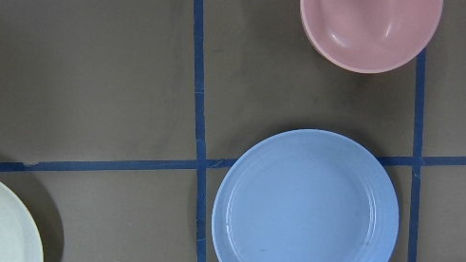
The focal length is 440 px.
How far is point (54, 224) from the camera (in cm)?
48.4
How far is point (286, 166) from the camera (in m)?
0.485
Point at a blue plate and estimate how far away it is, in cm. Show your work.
Location: (306, 220)
Opposite edges: (212, 222), (399, 222)
Span in pixels = 399 − 212 = 187 px
Actual span ≈ 20.3 cm
Distance = focal length × actual span ÷ span in pixels = 440 × 20.3 ÷ 187 = 47.8 cm
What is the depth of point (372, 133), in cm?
48.7
